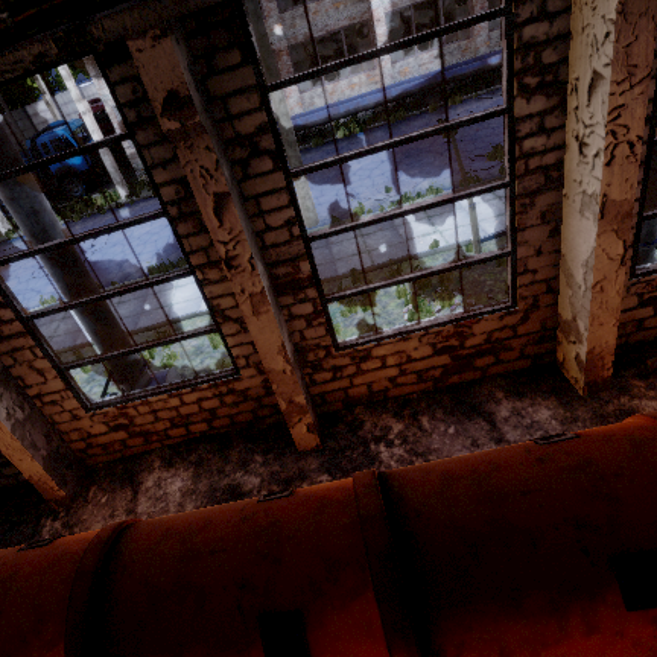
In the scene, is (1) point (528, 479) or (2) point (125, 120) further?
(2) point (125, 120)

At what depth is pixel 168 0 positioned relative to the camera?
13.5ft

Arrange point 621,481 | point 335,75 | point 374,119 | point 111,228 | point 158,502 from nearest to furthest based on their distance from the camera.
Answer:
point 621,481 → point 111,228 → point 158,502 → point 374,119 → point 335,75

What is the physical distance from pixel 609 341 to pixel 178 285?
1164 cm

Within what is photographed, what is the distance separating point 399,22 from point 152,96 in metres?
47.6

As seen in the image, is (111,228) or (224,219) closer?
(224,219)

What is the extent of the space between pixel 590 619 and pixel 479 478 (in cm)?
130

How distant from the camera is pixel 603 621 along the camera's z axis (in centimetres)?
432

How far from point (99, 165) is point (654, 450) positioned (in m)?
28.0

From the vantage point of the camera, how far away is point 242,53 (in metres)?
5.29

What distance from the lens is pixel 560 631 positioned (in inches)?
171

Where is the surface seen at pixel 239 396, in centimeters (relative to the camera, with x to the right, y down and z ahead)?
(-159, 116, 837)

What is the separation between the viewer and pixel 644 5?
4.92m

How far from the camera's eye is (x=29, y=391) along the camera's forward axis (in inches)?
305

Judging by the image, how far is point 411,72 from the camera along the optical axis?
2366cm

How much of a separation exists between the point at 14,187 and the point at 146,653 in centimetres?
636

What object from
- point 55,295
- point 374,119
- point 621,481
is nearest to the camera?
point 621,481

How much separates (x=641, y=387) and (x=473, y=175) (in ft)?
32.7

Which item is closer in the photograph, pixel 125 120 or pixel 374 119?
pixel 125 120

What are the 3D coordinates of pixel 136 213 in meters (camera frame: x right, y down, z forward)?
(-9.00, -5.36, 21.50)

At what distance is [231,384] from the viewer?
26.8ft

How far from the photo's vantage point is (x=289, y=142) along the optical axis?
562 inches

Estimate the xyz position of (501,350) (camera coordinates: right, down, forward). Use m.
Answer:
(2.77, 0.34, 8.44)
